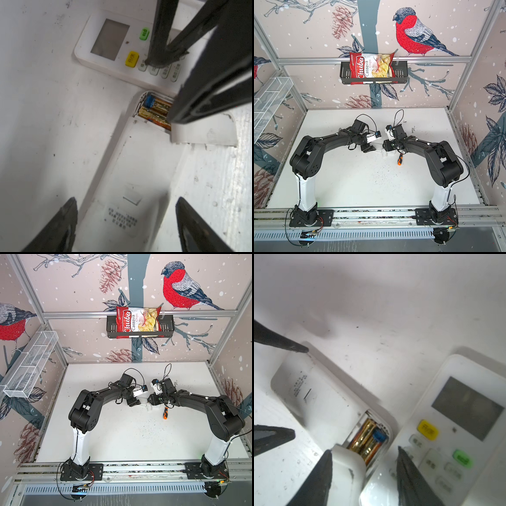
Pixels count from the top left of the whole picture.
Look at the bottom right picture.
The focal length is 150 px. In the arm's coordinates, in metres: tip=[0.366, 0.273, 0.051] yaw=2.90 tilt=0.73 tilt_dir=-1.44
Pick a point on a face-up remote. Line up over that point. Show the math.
Face-up remote: at (469, 417)
Going straight down, the gripper lands at: (374, 445)
Offset right in the image ~ 0.069 m
Offset up in the image ~ 0.022 m
Image right, in the arm's axes = (cos(yaw), sin(yaw)) = (cos(2.90), sin(2.90)) = (-0.971, 0.239)
Image up, in the arm's axes = (-sin(yaw), cos(yaw)) = (-0.239, -0.971)
Move = offset right * image right + offset up * image up = 0.069 * (-0.971, 0.239) + 0.022 * (-0.239, -0.971) = (-0.072, -0.005) m
Target = tip + move = (0.366, 0.273) + (-0.072, -0.005) = (0.294, 0.268) m
Distance to move = sqrt((-0.072)**2 + (-0.005)**2) = 0.072 m
Lined up before moving (within 0.02 m)? 0.072 >= 0.02, so no
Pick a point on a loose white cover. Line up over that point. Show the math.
Loose white cover: at (349, 467)
Going straight down, the gripper lands at: (374, 445)
Offset right in the image ~ -0.018 m
Offset up in the image ~ -0.015 m
Image right, in the arm's axes = (cos(yaw), sin(yaw)) = (cos(2.90), sin(2.90)) = (-0.971, 0.239)
Image up, in the arm's axes = (-sin(yaw), cos(yaw)) = (-0.239, -0.971)
Move = offset right * image right + offset up * image up = -0.018 * (-0.971, 0.239) + (-0.015) * (-0.239, -0.971) = (0.021, 0.010) m
Target = tip + move = (0.366, 0.273) + (0.021, 0.010) = (0.387, 0.283) m
Distance to move = sqrt(0.021**2 + 0.010**2) = 0.023 m
Lined up before moving (within 0.02 m)? 0.023 >= 0.02, so no
